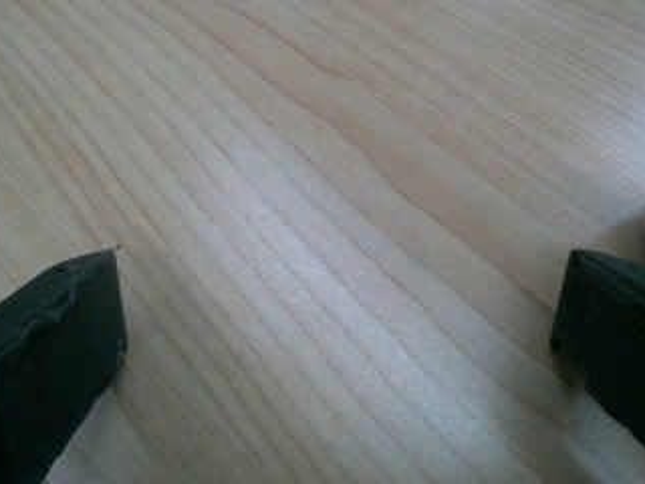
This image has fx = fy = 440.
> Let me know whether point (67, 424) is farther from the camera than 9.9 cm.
No
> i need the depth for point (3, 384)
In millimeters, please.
50 mm
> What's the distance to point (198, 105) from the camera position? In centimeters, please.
12.4 cm
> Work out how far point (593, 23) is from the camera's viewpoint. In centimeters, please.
14.5 cm
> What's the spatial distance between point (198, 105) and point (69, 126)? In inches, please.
1.4 in
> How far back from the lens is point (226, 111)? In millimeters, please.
124 mm
